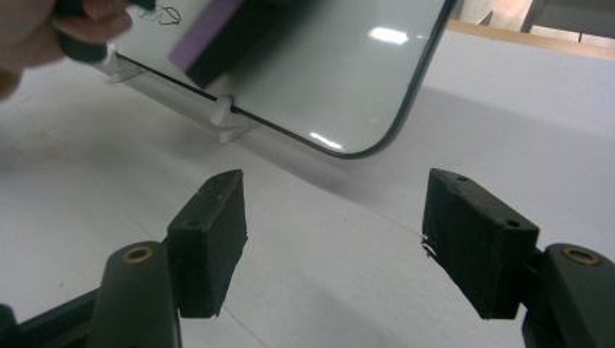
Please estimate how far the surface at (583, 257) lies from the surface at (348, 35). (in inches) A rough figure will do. Somewhere around 6 inches.
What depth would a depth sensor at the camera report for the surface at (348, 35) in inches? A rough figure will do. 7 inches from the camera.
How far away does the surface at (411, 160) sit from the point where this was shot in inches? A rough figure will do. Looks like 9 inches.
